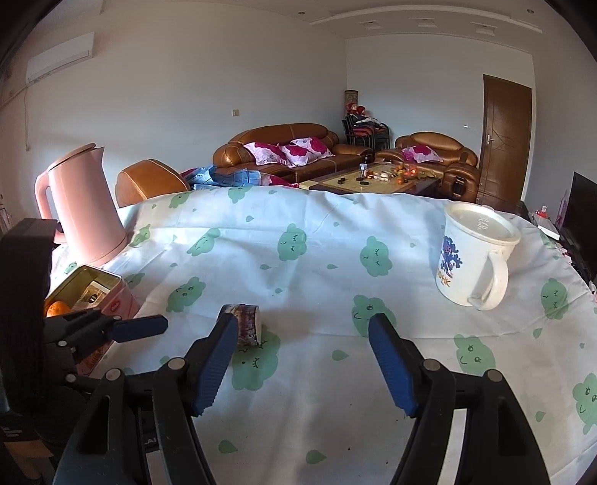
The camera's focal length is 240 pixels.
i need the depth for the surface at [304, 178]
about 2.42 m

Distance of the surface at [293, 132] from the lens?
about 3.01 m

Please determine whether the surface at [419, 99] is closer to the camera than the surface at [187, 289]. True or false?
false

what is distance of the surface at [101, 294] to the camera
about 0.26 m

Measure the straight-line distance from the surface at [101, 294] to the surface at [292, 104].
about 3.64 m

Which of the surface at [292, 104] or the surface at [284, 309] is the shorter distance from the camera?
the surface at [284, 309]

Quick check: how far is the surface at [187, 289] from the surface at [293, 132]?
about 3.16 m

